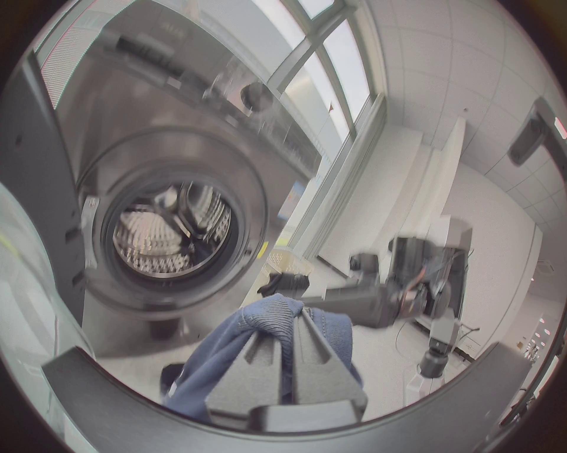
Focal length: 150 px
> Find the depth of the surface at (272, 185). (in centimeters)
37.8 centimeters
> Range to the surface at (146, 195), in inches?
15.4 inches
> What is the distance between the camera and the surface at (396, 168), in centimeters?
206.6 centimeters
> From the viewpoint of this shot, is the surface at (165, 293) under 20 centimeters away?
no
